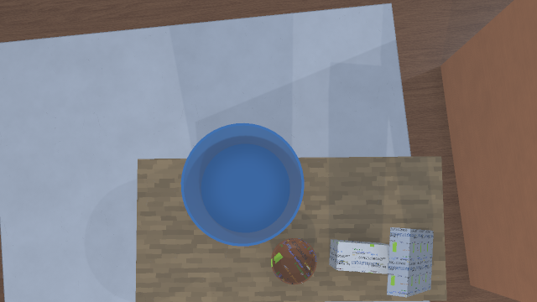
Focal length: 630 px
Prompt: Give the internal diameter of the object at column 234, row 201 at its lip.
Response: 8 inches

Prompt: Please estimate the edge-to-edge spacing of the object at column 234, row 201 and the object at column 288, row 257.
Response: 1 inch

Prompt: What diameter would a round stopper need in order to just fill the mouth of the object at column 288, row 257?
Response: 3 inches

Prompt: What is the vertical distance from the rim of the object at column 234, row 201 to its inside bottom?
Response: 5 inches

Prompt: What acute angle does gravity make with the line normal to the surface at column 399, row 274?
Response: 26 degrees

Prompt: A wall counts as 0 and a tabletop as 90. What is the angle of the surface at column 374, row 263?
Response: 90 degrees

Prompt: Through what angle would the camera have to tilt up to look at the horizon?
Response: 84 degrees

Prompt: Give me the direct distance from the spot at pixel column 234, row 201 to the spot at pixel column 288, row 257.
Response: 6 inches

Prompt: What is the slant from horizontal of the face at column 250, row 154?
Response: 0 degrees

